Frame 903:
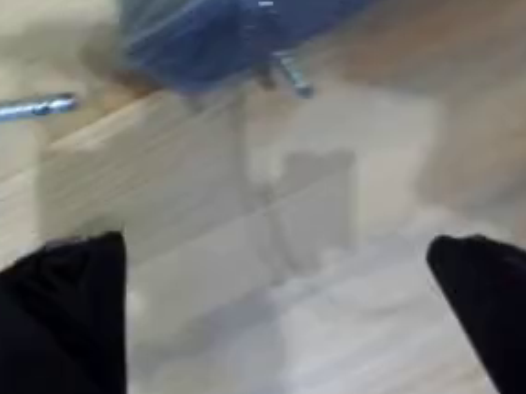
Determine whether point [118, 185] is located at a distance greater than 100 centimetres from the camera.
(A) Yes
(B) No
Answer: B
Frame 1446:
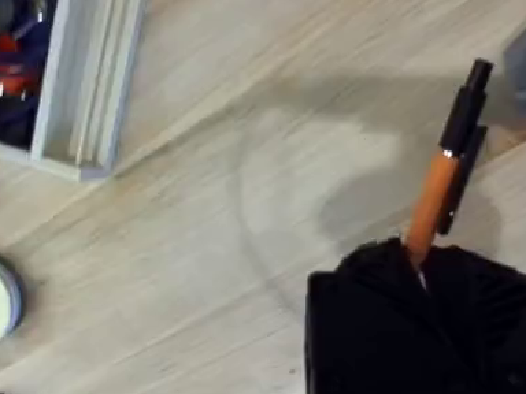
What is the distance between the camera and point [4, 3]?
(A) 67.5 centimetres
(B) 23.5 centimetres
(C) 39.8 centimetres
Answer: C
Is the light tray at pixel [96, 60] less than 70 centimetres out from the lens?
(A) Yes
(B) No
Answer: A
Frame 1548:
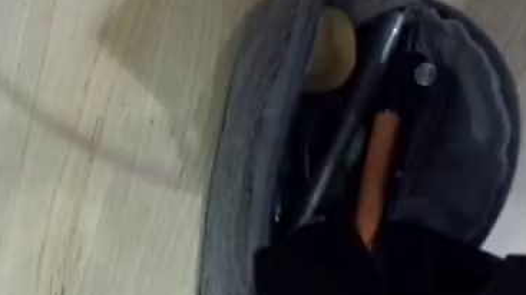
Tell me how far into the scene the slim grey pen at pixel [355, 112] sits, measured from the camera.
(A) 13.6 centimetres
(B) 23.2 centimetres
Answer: B
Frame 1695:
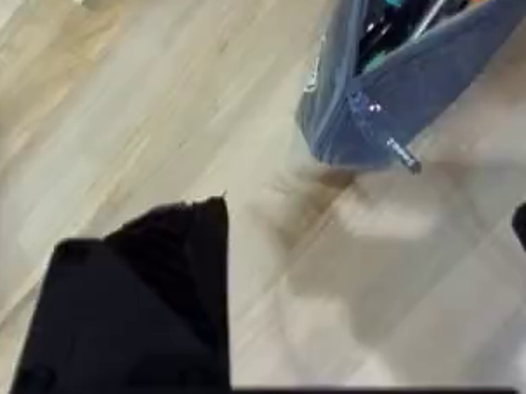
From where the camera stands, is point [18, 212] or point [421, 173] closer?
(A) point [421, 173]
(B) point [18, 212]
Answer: A
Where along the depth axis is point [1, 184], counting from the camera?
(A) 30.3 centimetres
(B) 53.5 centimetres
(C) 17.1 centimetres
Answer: B
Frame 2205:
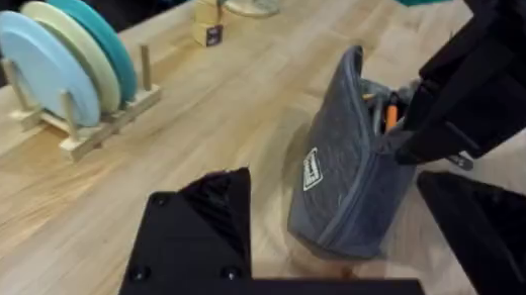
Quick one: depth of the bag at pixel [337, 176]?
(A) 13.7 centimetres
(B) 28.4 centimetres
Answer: B
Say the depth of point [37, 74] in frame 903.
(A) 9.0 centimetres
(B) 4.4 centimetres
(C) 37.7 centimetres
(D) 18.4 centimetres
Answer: C
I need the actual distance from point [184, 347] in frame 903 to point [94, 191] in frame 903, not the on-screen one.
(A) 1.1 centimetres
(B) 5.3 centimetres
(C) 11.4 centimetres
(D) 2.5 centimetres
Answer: C
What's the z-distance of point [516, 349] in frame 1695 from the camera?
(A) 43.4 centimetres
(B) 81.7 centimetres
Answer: A
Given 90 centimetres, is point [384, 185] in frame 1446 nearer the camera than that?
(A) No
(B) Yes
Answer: B
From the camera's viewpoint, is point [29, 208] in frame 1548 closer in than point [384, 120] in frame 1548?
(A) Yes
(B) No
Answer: B
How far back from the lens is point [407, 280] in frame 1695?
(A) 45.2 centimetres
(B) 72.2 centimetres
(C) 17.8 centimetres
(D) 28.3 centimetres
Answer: A
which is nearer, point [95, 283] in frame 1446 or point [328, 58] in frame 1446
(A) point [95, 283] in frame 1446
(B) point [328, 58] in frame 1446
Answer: B
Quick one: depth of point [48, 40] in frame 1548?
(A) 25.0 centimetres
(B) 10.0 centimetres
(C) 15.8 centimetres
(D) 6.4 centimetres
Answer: A
